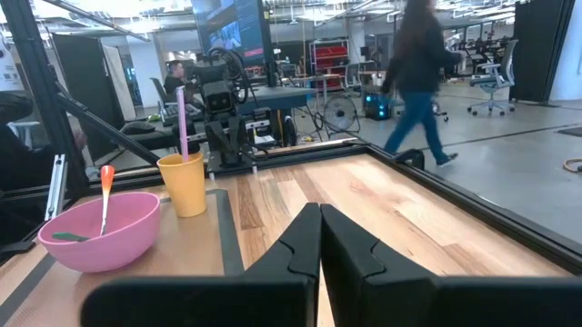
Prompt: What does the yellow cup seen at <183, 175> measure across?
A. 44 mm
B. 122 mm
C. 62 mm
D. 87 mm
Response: C.

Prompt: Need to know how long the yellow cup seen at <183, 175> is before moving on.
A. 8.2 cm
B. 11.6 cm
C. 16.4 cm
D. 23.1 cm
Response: B.

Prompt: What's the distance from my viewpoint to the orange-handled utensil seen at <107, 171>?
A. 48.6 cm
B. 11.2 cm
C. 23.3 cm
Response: A.

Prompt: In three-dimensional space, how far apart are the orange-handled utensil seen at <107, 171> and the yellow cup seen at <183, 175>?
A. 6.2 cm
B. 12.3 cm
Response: B.

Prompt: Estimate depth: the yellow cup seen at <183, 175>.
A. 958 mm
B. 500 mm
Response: B.

